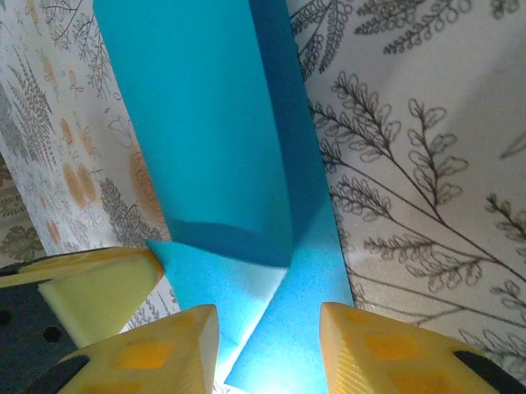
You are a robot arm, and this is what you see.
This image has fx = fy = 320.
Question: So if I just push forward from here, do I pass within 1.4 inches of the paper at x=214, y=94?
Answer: No.

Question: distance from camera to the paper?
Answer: Approx. 4.0 inches.

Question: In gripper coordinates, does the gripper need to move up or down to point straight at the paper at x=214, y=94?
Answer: Up.

